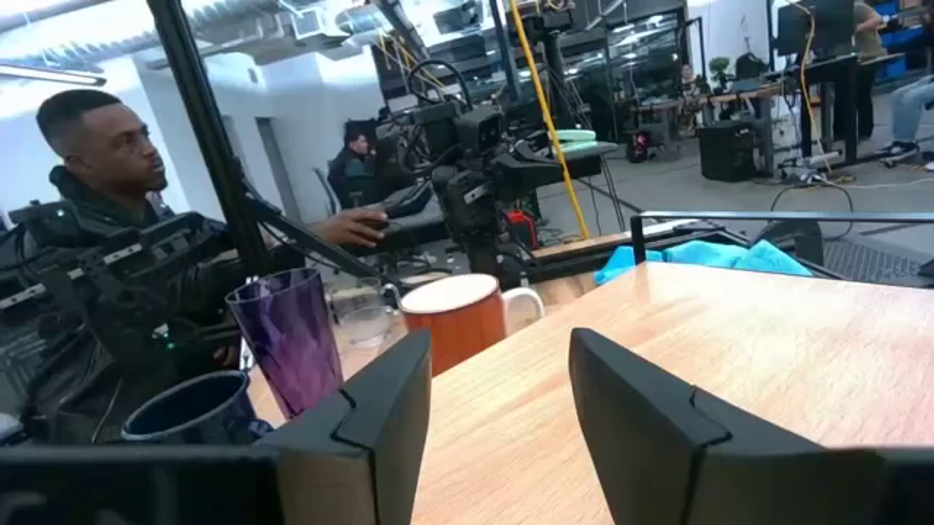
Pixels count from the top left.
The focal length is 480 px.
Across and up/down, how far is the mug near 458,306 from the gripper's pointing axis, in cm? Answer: Move 1.5 cm left and 11.6 cm down.
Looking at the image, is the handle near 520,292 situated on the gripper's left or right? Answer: I'd say right.
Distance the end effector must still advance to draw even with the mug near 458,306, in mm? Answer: Roughly 263 mm.
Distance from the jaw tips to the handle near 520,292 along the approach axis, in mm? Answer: 310 mm forward.
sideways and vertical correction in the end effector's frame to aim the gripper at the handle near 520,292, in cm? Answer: You'd move 4.1 cm right and 12.3 cm down.
